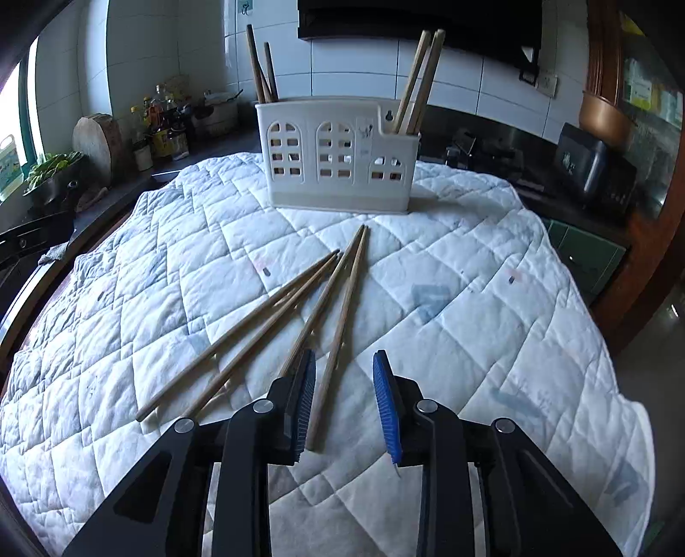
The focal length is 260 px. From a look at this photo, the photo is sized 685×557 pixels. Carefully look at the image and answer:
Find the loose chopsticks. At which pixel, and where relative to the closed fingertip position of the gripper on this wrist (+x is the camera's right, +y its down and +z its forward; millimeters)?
(274,313), offset (-56, -19, 82)

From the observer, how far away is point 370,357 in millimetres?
185

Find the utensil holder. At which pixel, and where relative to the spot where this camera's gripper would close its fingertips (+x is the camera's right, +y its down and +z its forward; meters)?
(338,154), offset (-0.004, -0.194, 0.147)

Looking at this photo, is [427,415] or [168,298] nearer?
[427,415]

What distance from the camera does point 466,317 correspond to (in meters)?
0.210

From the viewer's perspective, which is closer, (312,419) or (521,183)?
(312,419)

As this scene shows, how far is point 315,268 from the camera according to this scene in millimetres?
245

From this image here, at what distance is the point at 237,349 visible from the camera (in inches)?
7.31

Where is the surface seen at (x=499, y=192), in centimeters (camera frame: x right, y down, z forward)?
(30.0, -18.9, 41.0)

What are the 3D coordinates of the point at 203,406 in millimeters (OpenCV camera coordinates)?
(-94, 79, 150)

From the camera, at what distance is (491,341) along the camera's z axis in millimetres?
192

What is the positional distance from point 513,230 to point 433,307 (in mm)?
222

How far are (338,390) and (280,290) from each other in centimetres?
10.1

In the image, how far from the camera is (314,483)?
123 millimetres

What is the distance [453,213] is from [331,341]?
0.866 feet

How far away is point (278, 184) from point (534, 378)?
1.161 ft

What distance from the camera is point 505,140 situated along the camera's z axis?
78.1 cm

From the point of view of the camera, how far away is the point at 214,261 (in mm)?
259

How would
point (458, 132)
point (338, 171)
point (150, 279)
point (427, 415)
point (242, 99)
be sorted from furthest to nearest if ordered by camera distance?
point (242, 99) > point (458, 132) > point (338, 171) > point (150, 279) > point (427, 415)
